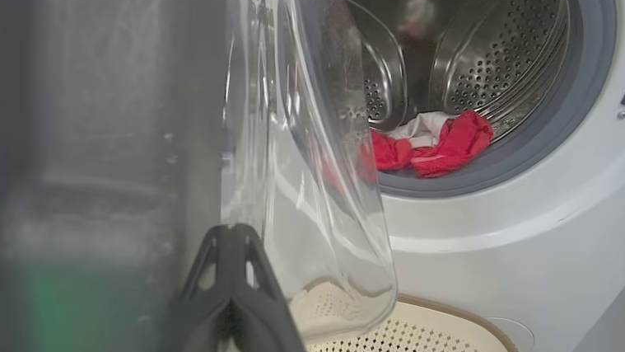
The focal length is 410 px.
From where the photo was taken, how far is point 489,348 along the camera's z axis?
59.3cm

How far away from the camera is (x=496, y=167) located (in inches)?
20.36

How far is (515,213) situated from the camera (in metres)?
0.543

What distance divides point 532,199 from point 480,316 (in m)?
0.192

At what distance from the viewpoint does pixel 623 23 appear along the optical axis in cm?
41.9

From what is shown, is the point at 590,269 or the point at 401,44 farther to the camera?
the point at 401,44

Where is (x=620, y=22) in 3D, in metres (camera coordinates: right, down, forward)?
(0.286, -0.144, 0.420)

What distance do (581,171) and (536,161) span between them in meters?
0.049

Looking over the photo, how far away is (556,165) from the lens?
505mm

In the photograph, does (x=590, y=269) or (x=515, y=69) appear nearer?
(x=590, y=269)

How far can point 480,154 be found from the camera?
1.818 ft

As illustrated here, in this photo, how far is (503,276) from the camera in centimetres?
57.7

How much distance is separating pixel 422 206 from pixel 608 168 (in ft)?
0.645

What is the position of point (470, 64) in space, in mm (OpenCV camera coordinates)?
(277, -199, 774)

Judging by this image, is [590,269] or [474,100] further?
[474,100]

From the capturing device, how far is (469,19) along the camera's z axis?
740 mm

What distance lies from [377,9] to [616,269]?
1.745 ft

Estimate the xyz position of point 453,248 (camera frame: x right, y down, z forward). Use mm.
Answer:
(180, 95, 568)

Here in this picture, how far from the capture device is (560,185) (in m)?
0.516

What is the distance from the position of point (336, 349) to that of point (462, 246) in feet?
0.815

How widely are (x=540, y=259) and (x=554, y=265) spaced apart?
18mm
